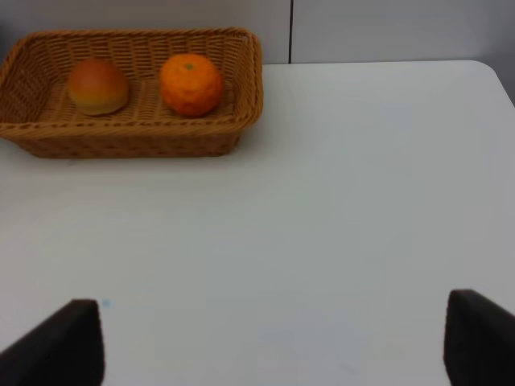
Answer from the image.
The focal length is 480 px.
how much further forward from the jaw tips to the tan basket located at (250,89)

43.0 cm

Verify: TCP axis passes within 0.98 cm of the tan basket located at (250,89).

no

